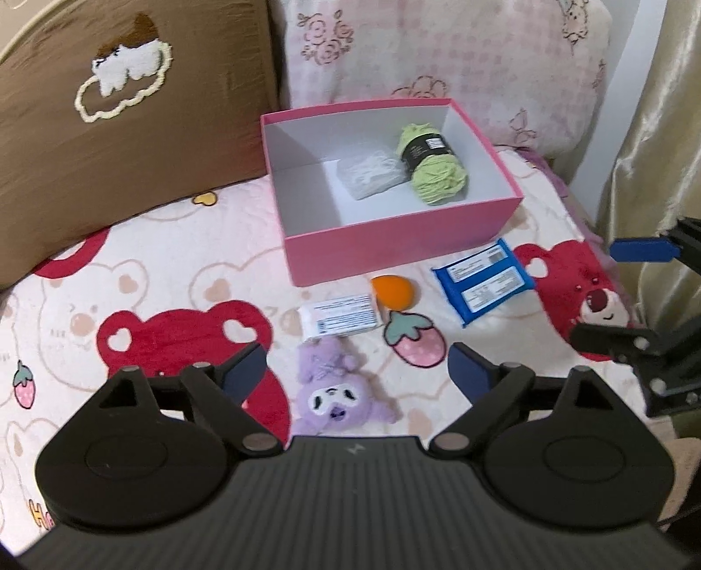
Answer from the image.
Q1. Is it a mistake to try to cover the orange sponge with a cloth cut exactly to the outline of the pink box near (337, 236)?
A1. no

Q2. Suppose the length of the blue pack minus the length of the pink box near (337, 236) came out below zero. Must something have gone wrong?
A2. no

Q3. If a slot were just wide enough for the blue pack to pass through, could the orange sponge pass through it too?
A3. yes

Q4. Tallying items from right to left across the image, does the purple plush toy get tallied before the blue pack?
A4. no

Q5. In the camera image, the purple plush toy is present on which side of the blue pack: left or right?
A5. left

